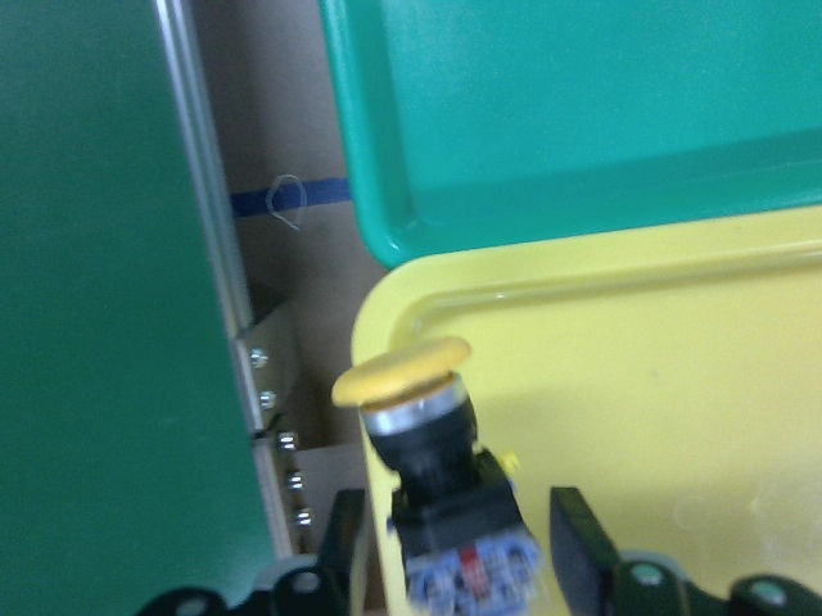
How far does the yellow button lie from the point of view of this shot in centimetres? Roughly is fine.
15 centimeters

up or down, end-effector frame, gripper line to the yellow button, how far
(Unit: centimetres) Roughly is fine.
Up: 4 centimeters

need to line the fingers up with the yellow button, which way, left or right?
Left

